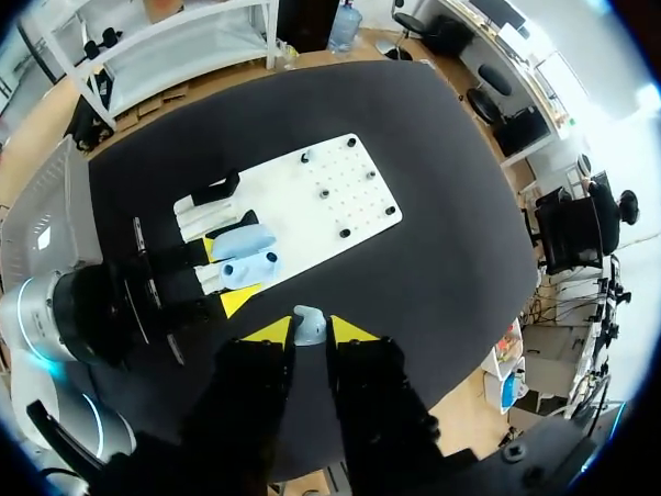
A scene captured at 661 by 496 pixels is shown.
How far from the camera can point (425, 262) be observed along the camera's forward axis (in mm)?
344

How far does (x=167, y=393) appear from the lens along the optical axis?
0.22 meters

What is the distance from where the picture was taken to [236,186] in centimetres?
26.3

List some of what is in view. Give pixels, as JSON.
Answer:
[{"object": "earbud", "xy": [309, 320]}]

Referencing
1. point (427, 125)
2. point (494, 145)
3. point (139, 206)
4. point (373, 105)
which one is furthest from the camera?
point (494, 145)

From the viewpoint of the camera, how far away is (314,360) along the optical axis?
0.28 metres

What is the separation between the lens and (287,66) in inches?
45.29

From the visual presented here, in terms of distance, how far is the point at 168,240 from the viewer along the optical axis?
0.26 metres

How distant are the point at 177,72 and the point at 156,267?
4.972 ft

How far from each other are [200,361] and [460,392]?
158.7cm

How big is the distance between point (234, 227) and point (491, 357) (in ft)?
4.56

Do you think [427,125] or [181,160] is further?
[427,125]

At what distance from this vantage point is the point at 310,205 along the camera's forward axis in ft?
1.01

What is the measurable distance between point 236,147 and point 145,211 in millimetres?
168

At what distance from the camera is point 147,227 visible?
25.2 cm

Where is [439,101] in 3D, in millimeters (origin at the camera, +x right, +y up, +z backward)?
(265, 341, -425)

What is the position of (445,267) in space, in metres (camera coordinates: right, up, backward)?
(0.191, -0.034, -0.353)

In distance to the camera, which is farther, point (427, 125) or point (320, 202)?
point (427, 125)
